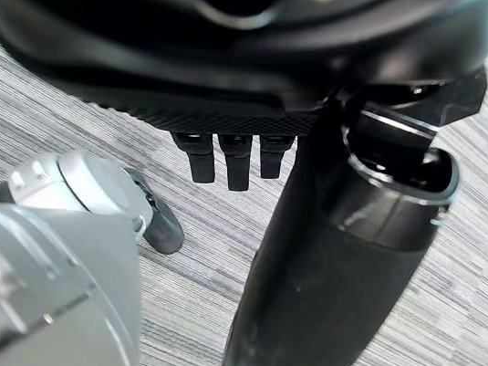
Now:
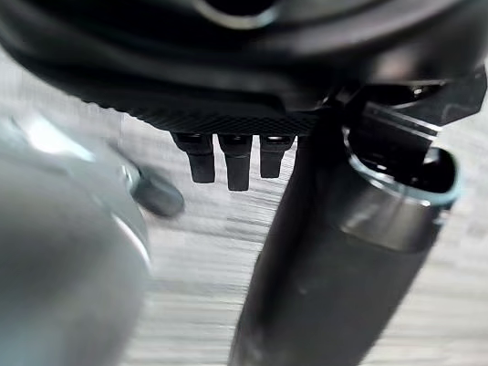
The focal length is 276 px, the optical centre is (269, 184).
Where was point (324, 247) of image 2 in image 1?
on the gripper
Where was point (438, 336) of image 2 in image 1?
out of view
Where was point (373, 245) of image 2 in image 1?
on the gripper
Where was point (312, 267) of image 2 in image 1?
on the gripper
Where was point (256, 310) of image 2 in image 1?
on the gripper
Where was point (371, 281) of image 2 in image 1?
on the gripper
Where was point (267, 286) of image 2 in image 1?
on the gripper
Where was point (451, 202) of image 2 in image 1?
on the gripper
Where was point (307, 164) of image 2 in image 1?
on the gripper
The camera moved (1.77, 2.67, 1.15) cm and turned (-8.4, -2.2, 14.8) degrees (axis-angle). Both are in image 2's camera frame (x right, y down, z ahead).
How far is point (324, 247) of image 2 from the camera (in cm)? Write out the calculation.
Same point in image 1: it moves with the camera, so can't triangulate
Depth by eye ~ 6.8 cm
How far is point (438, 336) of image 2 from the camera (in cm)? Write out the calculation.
Same point in image 1: out of view, so can't triangulate
Depth by eye ~ 86.7 cm
